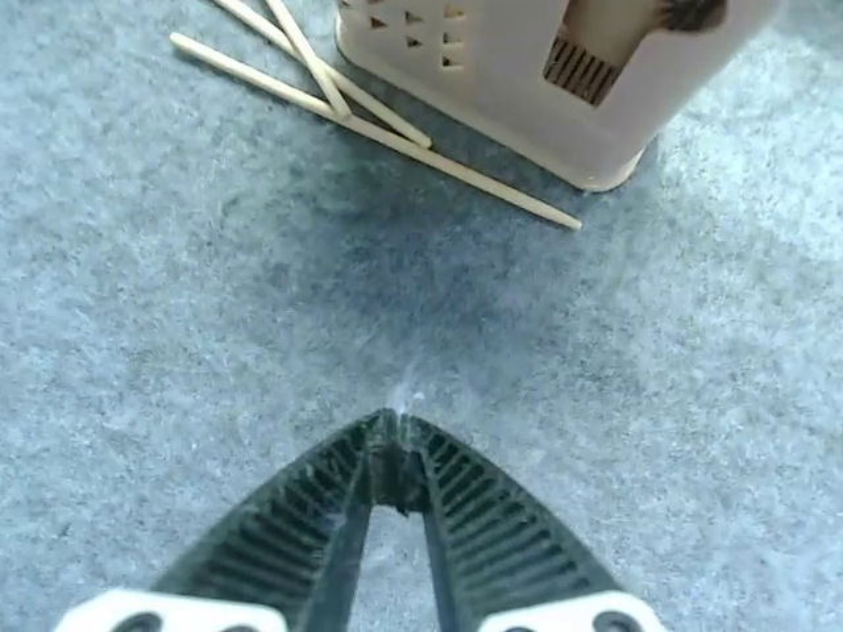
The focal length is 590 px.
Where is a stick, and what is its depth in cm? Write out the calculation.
Position in the image: (186, 45)
Edges: (170, 38), (579, 228)
Size in pixels = sqrt((579 - 170)^2 + (228 - 38)^2) = 451 px
Real size ≈ 19.2 cm
Distance = focal length * real size / size in pixels = 590 * 19.2 / 451 = 25.1 cm
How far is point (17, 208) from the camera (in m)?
0.25
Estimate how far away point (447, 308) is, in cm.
24.8
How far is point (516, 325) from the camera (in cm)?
24.8
